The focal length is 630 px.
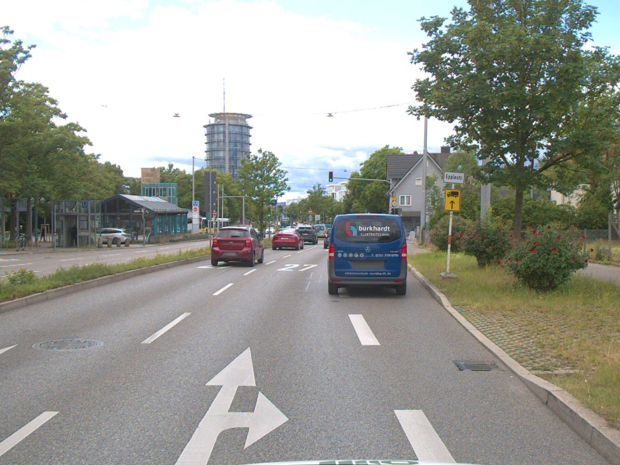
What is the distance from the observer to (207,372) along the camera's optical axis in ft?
22.3

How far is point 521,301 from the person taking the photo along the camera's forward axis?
12.3 metres

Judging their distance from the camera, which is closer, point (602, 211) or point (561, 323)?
point (561, 323)

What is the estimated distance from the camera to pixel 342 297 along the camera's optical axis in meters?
14.1

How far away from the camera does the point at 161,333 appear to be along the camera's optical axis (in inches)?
358

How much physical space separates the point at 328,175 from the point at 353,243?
140 feet

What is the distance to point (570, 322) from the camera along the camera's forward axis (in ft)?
32.0

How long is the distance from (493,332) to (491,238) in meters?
12.3

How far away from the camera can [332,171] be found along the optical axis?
5648 centimetres

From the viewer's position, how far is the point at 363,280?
13.7 metres

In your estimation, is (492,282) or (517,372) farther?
(492,282)

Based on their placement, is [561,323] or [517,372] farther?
[561,323]

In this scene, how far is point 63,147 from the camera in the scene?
50790 millimetres

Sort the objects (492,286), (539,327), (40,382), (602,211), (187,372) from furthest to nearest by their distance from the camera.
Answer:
(602,211)
(492,286)
(539,327)
(187,372)
(40,382)

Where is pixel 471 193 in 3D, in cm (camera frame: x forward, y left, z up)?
(4849, -1267, 293)

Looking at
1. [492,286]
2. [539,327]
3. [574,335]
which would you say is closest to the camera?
[574,335]

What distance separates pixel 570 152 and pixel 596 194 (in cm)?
4350

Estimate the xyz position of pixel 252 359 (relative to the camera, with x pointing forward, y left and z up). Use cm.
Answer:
(743, 67, -142)

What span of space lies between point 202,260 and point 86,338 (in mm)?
19169

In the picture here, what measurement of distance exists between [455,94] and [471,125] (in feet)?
2.80

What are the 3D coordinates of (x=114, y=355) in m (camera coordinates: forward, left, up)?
(7.53, 2.32, -1.38)

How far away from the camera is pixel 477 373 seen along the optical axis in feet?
22.1

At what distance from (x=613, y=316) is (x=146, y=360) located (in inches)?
302
